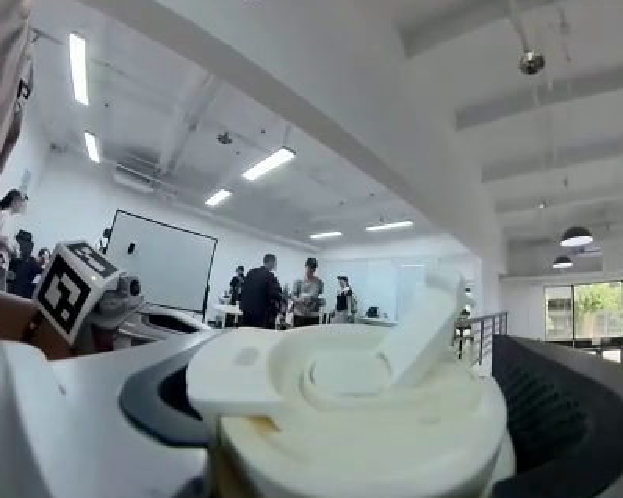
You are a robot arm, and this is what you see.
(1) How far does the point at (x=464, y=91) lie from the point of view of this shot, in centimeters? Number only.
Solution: 215
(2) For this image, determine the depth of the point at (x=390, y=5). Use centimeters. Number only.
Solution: 142
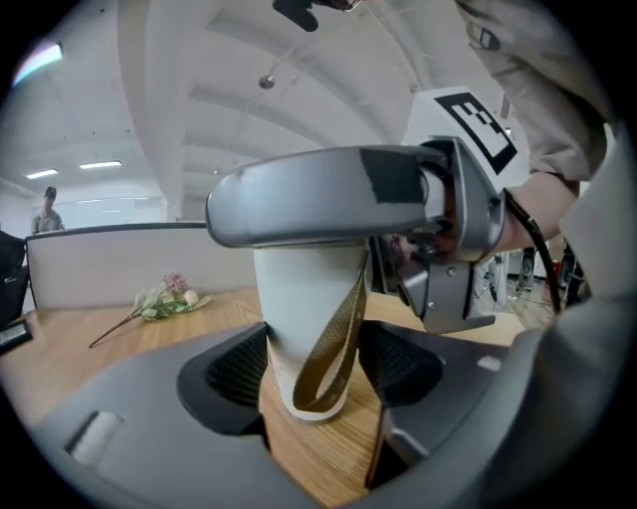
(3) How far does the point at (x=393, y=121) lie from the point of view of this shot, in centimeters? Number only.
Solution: 261
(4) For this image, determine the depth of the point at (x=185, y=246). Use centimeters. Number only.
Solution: 43
